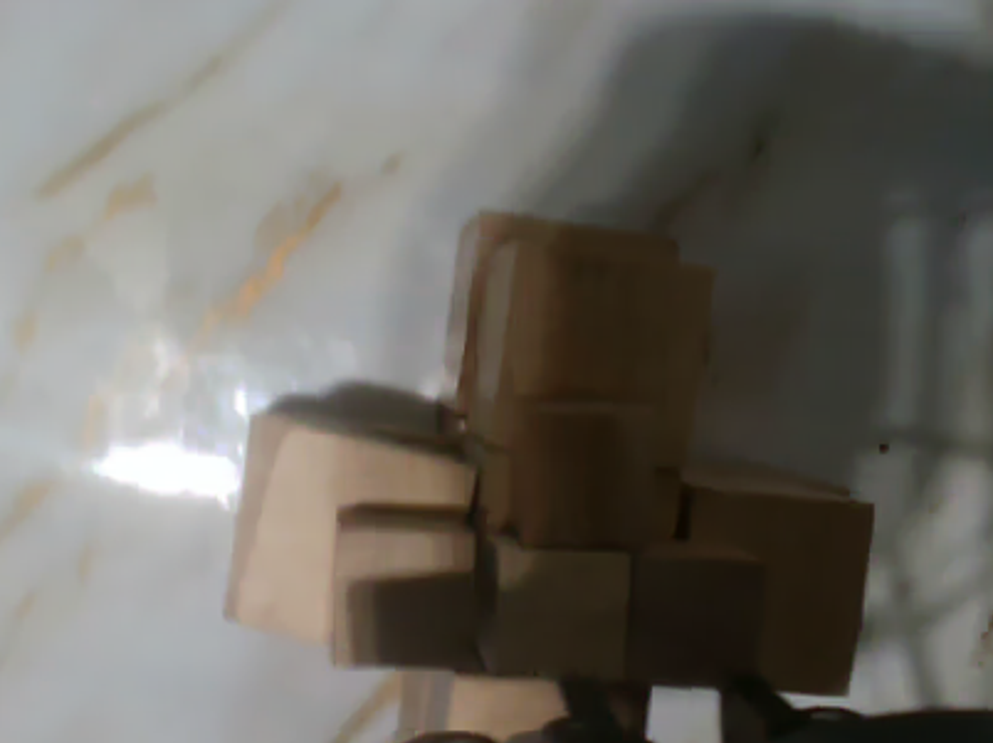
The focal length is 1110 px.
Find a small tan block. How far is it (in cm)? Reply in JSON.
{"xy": [561, 596], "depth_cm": 24.5}
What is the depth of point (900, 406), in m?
0.393
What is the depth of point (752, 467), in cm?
37.0
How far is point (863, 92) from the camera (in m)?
0.381
